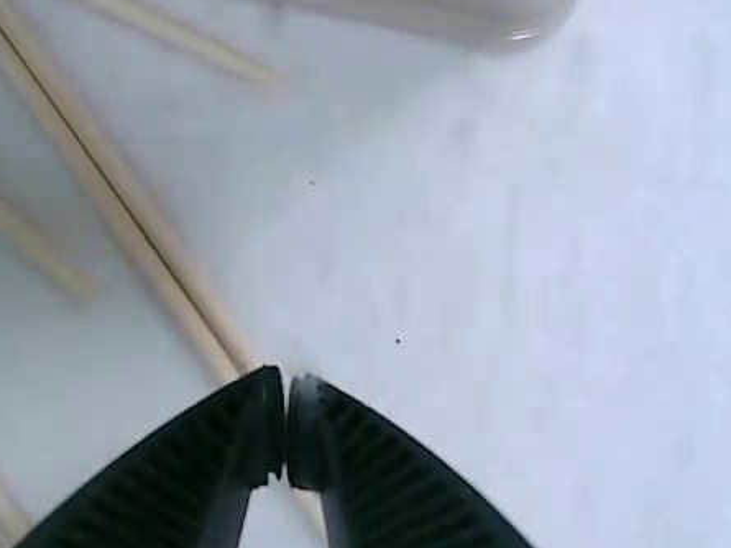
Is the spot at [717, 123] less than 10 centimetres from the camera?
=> no
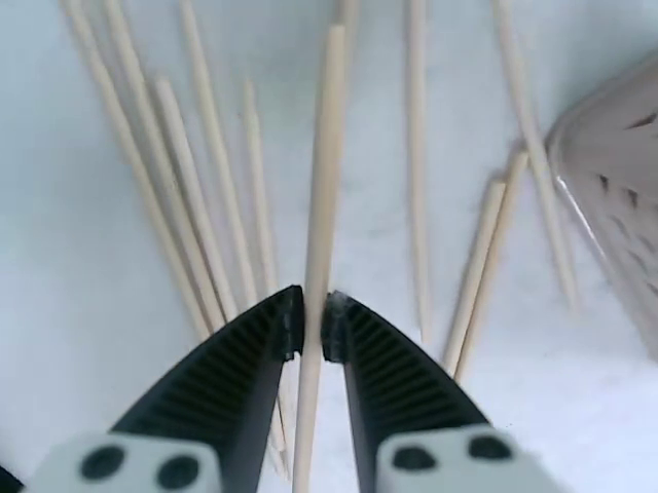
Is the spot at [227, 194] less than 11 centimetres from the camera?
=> no
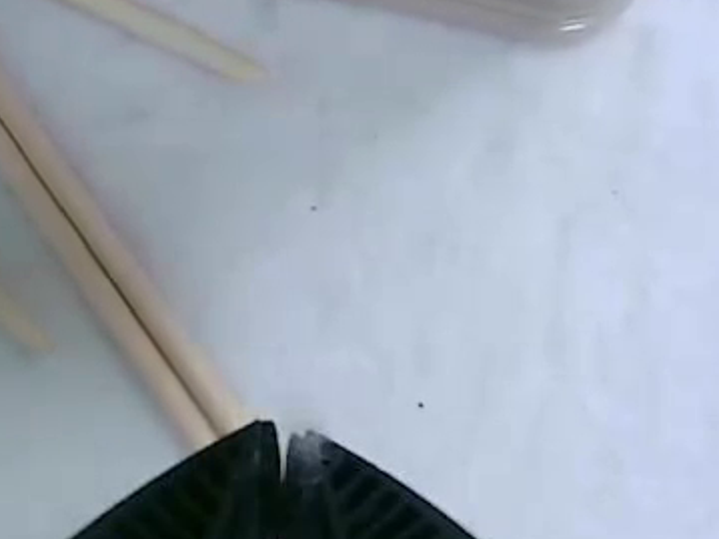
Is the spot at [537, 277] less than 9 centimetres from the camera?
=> no
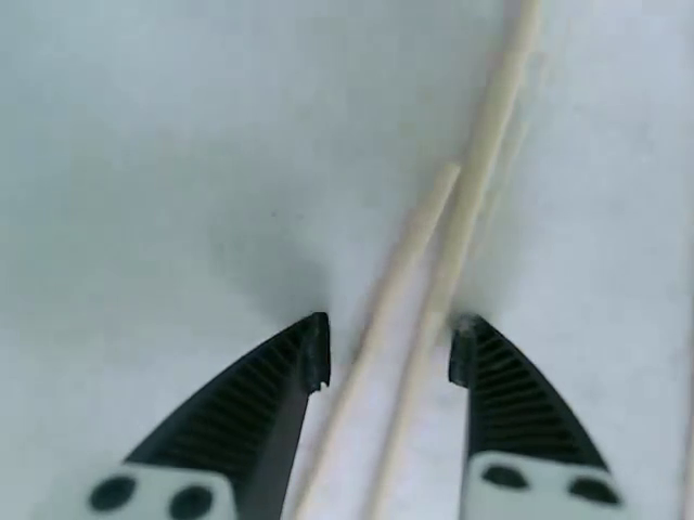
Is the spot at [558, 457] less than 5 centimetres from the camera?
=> no
